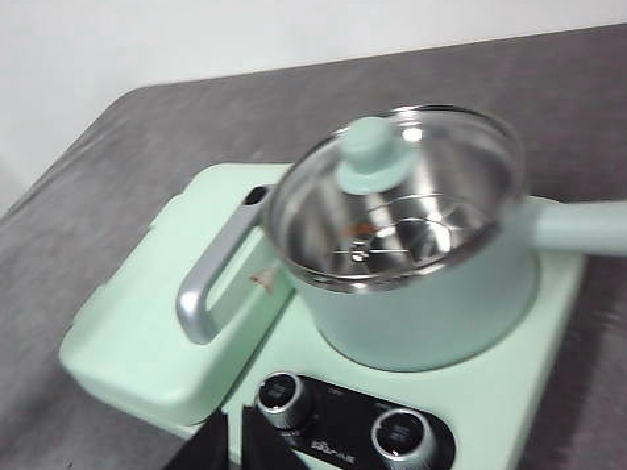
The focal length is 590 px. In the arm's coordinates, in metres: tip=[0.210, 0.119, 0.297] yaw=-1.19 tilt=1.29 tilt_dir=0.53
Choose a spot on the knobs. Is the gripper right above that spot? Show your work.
Knobs: pixel (283, 394)
Going straight down, the gripper lands: below the picture
Error right in the picture ≈ -0.060 m
Error up in the picture ≈ 0.177 m
Picture right, in the arm's axes = (cos(yaw), sin(yaw)) = (cos(-1.19), sin(-1.19)) = (0.372, -0.928)
Picture up, in the arm's axes = (-sin(yaw), cos(yaw)) = (0.928, 0.372)
Move = error right × picture right + error up × picture up = -0.060 × (0.372, -0.928) + 0.177 × (0.928, 0.372) = (0.142, 0.122) m
Goal = tip + move = (0.210, 0.119) + (0.142, 0.122) = (0.352, 0.241) m
Length of the move = √(0.142² + 0.122²) = 0.187 m
Lined up (within 0.02 m)? 0.187 ≥ 0.02, so no
